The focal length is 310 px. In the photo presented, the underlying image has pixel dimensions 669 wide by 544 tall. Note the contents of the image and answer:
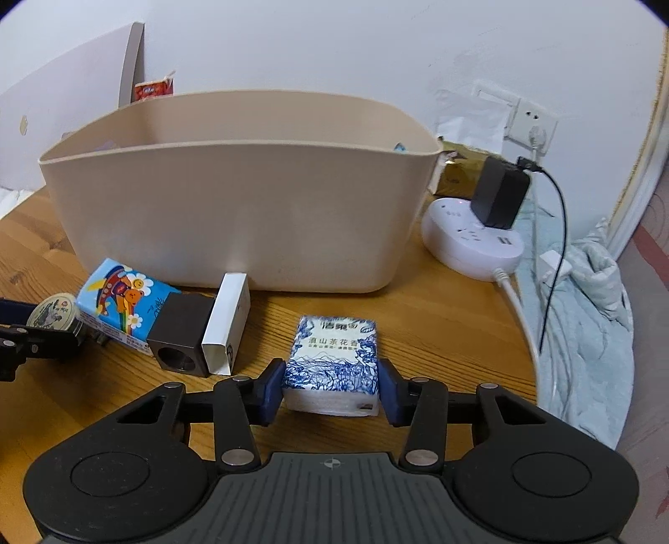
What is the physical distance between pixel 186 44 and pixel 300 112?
20.55 inches

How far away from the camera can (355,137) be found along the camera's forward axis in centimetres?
31.6

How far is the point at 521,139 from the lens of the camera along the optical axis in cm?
46.2

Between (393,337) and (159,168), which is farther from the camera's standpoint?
(393,337)

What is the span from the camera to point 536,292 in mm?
383

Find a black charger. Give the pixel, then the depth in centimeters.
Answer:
(500,197), 26.8 centimeters

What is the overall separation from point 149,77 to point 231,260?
768mm

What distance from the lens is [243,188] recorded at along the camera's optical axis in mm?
155

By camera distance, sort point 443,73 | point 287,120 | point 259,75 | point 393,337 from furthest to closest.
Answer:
point 259,75
point 443,73
point 287,120
point 393,337

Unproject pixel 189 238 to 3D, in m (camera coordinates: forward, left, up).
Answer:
(0.178, 0.090, 0.035)

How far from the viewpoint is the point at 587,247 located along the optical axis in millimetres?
430

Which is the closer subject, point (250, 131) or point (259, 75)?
point (250, 131)

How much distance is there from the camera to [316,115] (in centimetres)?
30.0

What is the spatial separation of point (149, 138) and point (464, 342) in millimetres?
387

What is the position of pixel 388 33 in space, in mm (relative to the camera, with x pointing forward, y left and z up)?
(412, -100, 471)

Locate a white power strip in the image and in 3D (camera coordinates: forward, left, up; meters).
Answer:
[473,239], at (0.273, -0.132, 0.052)

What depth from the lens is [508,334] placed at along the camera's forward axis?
231mm

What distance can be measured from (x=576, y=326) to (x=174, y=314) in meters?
0.48

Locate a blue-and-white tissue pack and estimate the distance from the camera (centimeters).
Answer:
(335, 364), 13.8 centimeters

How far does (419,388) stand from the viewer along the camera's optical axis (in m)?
0.10
